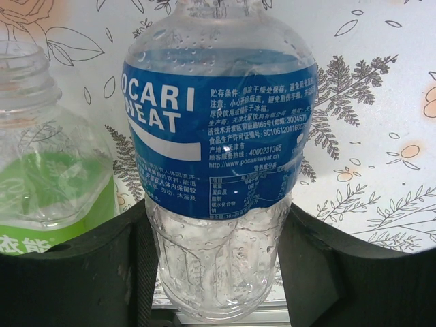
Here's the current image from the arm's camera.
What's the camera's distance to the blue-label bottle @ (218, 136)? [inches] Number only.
2.9
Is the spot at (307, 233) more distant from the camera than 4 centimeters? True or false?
true
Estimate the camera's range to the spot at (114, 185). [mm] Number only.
165
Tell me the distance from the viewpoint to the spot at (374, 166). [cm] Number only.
14.5
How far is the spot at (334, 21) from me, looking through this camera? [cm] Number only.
10.8
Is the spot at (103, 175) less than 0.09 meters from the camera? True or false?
false
